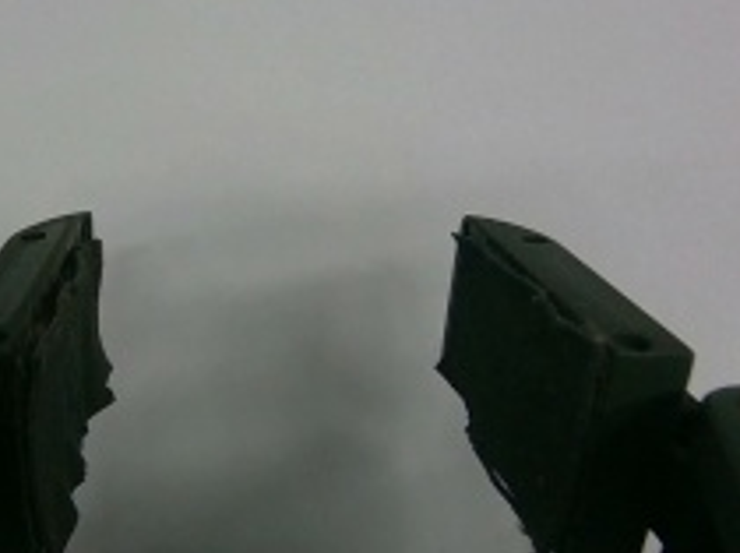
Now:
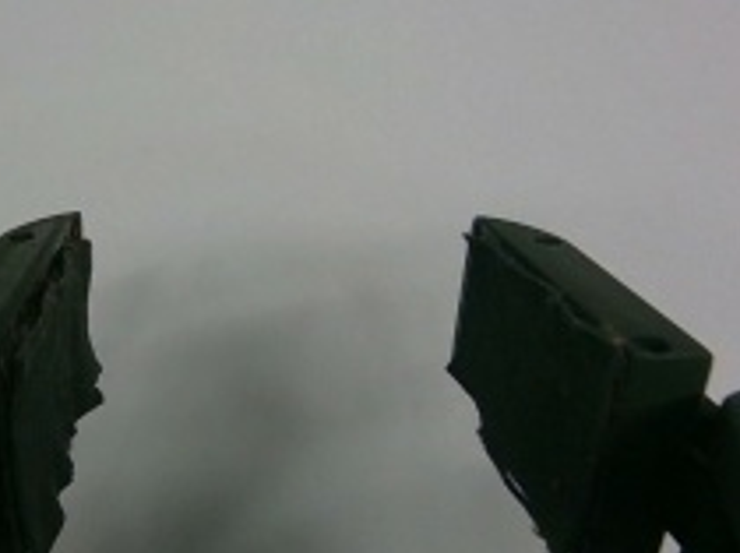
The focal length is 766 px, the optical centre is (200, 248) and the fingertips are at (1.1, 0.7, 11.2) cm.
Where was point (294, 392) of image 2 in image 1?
[293, 374]
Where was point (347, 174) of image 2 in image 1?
[344, 145]
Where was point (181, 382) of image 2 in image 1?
[184, 363]
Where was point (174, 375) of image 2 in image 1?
[177, 355]
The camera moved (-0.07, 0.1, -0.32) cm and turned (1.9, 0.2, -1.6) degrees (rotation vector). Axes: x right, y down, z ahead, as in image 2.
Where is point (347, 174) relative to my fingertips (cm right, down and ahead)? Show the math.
Match in image 1: (344, 145)
Lens distortion: small
Corrected for the turn = (344, 145) rotated by (-1.9, -0.2, 1.6) degrees = (343, 175)
Disparity in x = 343 - 347 = -4 px, too small to triangulate
Depth by eye ~ 15.9 cm
Right of the camera = (x - centre x) * depth / focal length = (347 - 200) * 15.9 / 766 = 3.1 cm
Down from the camera = (y - centre y) * depth / focal length = (174 - 248) * 15.9 / 766 = -1.5 cm
Offset = (right, down, depth) - fingertips = (3.1, -1.5, 15.9) - (1.1, 0.7, 11.2) = (2.0, -2.2, 4.7) cm
Would closing now pinch that exact spot? no
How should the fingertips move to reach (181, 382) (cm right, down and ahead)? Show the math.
Match in image 1: (184, 363)
Lens distortion: small
Corrected for the turn = (184, 363) rotated by (-1.9, -0.2, 1.6) degrees = (178, 389)
Disparity in y = 389 - 382 = 7 px, too small to triangulate
Depth by eye ~ 13.5 cm
Right of the camera = (x - centre x) * depth / focal length = (181 - 200) * 13.5 / 766 = -0.3 cm
Down from the camera = (y - centre y) * depth / focal length = (382 - 248) * 13.5 / 766 = 2.4 cm
Offset = (right, down, depth) - fingertips = (-0.3, 2.4, 13.5) - (1.1, 0.7, 11.2) = (-1.4, 1.7, 2.3) cm
Would closing now pinch that exact spot? no
